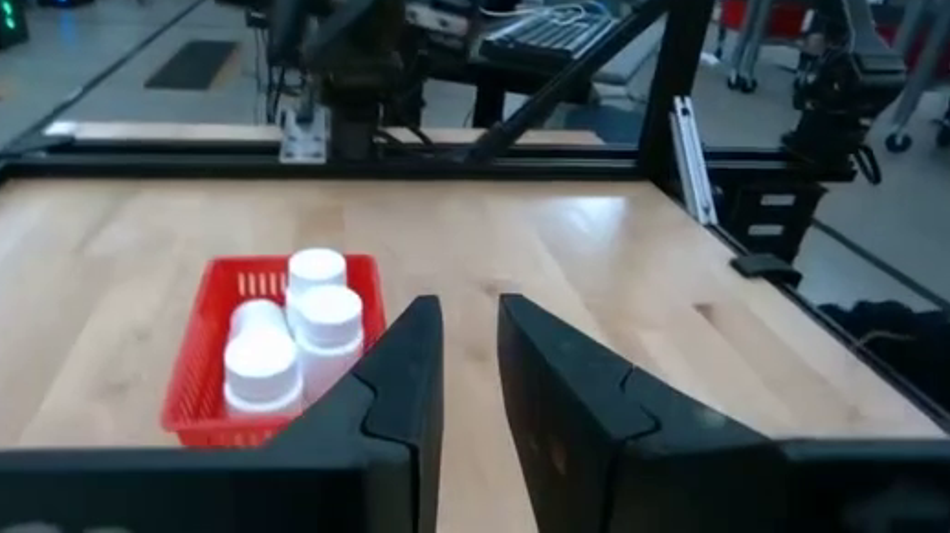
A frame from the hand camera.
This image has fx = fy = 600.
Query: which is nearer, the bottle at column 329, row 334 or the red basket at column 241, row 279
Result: The bottle is nearer.
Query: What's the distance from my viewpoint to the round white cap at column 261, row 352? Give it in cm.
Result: I'd estimate 30.3cm.
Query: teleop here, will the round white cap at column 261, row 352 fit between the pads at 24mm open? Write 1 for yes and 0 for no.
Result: 0
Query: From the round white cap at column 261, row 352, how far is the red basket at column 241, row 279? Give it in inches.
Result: Estimated: 4.4in.
